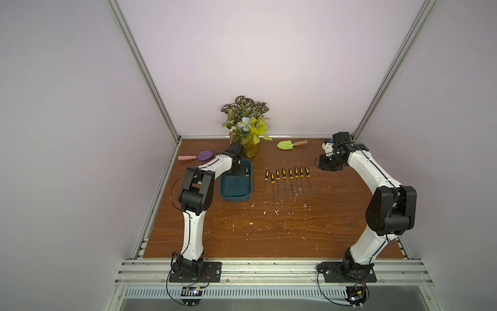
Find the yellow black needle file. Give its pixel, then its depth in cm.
(268, 171), 105.1 cm
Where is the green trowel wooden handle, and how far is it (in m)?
(287, 144), 1.190 m
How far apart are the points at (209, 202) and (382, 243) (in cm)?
53.3
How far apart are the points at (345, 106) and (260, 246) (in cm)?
89.2
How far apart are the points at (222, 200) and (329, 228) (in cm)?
52.5
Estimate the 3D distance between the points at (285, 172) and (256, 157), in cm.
20.1
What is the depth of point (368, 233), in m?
0.559
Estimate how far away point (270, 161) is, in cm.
113.0
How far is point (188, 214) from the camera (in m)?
0.593
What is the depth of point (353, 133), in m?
1.250
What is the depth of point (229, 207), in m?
0.935
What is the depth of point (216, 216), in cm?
90.2
